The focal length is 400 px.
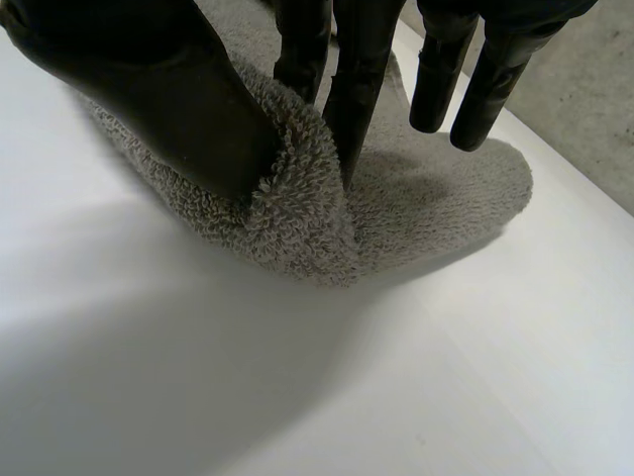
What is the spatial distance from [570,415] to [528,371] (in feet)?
0.12

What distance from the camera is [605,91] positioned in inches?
21.44

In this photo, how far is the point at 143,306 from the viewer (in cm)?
19.8

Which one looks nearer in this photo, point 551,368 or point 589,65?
point 551,368

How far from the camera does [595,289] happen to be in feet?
1.24

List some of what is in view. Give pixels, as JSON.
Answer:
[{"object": "table", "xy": [195, 379]}]

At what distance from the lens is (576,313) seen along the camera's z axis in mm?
341

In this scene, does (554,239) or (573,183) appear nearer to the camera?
(554,239)

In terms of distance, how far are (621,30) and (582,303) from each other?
1.332 ft

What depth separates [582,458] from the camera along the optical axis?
25.0 cm

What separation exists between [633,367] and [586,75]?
0.42 m

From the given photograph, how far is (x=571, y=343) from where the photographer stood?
0.31m

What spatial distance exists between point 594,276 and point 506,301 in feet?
0.49

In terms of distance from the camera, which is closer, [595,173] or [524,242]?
[524,242]

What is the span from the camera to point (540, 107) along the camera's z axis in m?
0.60

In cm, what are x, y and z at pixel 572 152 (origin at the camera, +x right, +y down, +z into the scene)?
(37.5, -12.6, 58.1)

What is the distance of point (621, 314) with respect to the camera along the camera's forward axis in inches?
14.54

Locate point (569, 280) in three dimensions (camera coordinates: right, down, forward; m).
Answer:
(0.235, 0.039, 0.370)
